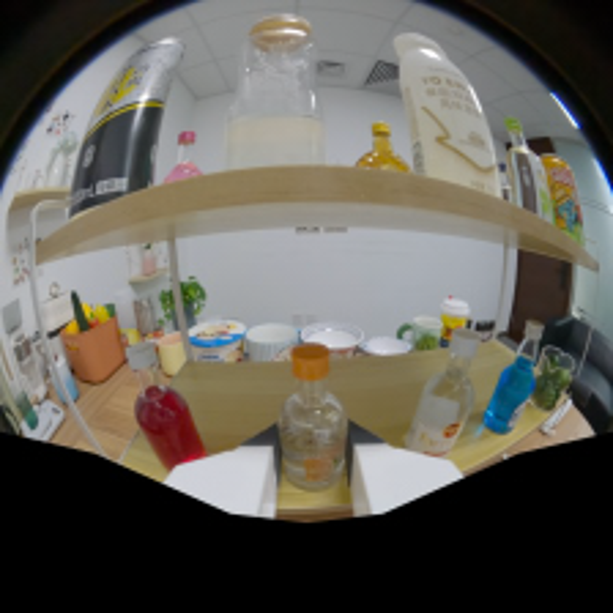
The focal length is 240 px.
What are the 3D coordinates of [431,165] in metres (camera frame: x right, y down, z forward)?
(0.060, -0.069, 0.089)

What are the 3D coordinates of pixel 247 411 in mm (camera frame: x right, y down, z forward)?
(-54, 96, 202)

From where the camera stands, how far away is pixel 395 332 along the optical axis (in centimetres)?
212.8

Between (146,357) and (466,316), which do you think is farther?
(466,316)

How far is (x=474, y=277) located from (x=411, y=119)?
2.560m

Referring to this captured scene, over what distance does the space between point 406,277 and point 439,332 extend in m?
1.556

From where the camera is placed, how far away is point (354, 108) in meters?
1.515

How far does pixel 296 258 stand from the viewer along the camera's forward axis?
74.36 inches

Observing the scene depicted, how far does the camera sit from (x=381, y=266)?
1.941 m

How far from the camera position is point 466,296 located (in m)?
2.067

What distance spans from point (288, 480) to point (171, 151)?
6.605 feet

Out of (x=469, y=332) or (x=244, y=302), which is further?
(x=244, y=302)

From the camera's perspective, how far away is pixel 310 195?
6.1 cm

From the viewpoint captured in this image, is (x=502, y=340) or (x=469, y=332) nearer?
(x=469, y=332)

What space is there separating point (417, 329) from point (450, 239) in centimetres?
183.4

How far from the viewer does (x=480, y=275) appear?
201.1cm

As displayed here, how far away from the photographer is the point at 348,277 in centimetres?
195.6

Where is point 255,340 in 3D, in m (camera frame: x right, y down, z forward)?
(-0.118, 0.075, 0.543)

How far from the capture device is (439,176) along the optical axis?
0.087 meters

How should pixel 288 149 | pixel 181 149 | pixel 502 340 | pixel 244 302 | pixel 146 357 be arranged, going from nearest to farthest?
pixel 288 149, pixel 146 357, pixel 181 149, pixel 244 302, pixel 502 340

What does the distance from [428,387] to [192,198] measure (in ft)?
0.505

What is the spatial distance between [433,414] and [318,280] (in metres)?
1.853

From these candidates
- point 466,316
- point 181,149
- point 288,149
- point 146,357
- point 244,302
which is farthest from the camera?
point 244,302
